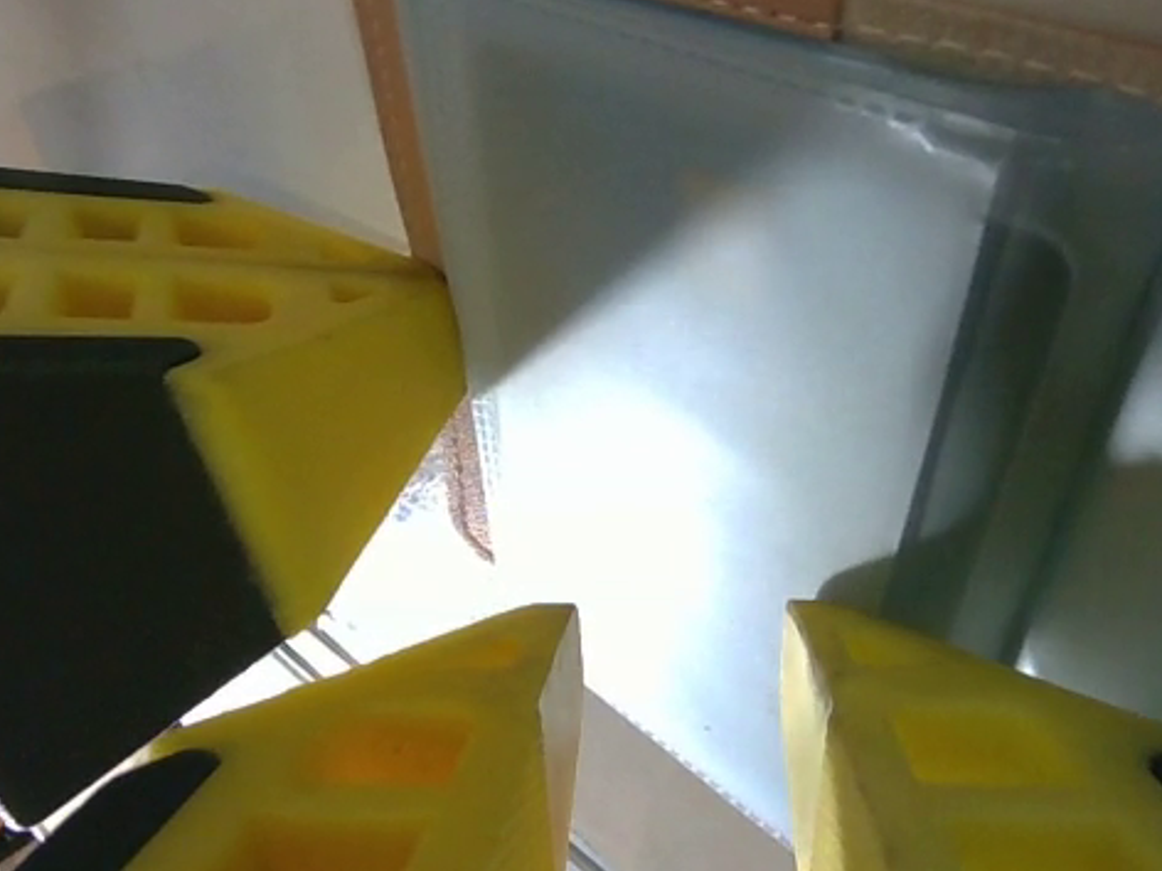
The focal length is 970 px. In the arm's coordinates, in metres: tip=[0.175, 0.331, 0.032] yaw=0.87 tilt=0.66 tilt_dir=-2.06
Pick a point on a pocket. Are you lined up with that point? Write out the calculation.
Pocket: at (700, 355)
Going straight down, the gripper lands at: (764, 560)
Offset right in the picture ~ -0.009 m
Offset up in the picture ~ 0.024 m
Picture right, in the arm's axes = (cos(yaw), sin(yaw)) = (cos(0.87), sin(0.87)) = (0.645, 0.764)
Picture up, in the arm's axes = (-sin(yaw), cos(yaw)) = (-0.764, 0.645)
Move = offset right * picture right + offset up * picture up = -0.009 * (0.645, 0.764) + 0.024 * (-0.764, 0.645) = (-0.024, 0.009) m
New position = tip + move = (0.175, 0.331) + (-0.024, 0.009) = (0.151, 0.340) m
Distance to move = sqrt((-0.024)**2 + 0.009**2) = 0.026 m
Lined up (within 0.02 m)? 0.026 >= 0.02, so no
